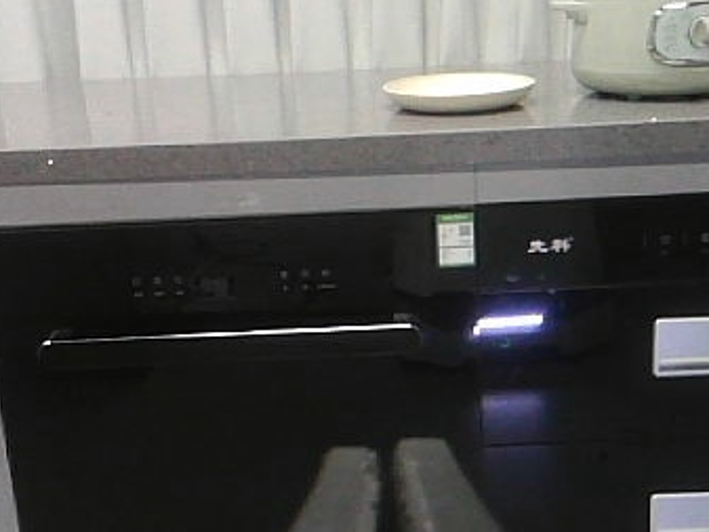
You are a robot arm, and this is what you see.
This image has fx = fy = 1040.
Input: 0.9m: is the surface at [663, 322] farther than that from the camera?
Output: Yes.
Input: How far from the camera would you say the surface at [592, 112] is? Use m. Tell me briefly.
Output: Approximately 1.23m.
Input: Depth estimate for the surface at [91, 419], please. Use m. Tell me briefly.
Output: Somewhere near 1.27m.
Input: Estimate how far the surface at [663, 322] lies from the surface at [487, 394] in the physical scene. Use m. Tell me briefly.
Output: About 0.23m, straight-line.
